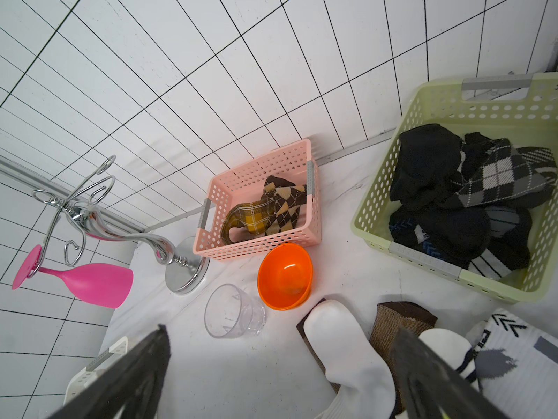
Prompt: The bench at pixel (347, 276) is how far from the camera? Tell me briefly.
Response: The depth is 41.2 centimetres.

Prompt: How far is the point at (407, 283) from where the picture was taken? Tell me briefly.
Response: Looks like 35.9 centimetres.

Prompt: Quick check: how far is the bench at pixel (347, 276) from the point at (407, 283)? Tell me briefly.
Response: Looks like 9.5 centimetres.

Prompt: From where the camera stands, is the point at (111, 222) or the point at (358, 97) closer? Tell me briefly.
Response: Closer: the point at (358, 97)

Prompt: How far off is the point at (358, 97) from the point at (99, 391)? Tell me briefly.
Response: About 52.4 centimetres apart.

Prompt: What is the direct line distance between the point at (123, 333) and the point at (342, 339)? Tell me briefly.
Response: They're about 64.5 centimetres apart.

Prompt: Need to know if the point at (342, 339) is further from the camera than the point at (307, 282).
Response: no

